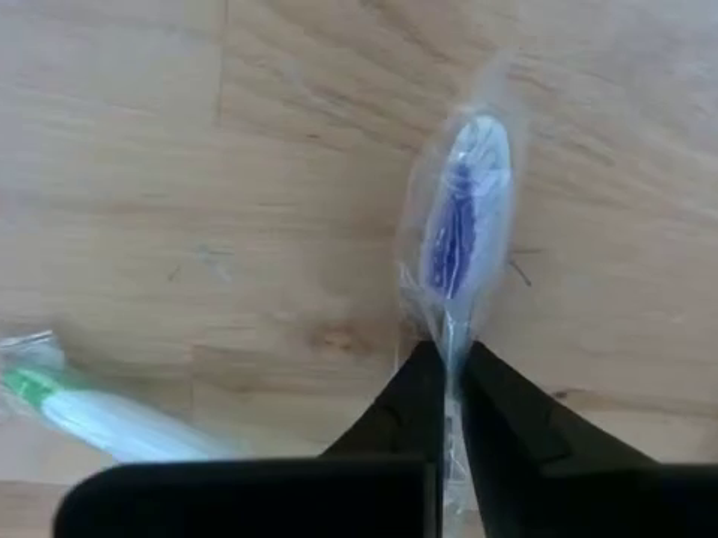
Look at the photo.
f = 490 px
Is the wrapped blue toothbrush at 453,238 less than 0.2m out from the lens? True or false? true
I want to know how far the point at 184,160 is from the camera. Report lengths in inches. 3.2in
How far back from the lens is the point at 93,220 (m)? 0.087m
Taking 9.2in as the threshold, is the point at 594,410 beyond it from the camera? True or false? false
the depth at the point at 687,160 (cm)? 7.7cm
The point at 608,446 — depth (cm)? 5.9cm
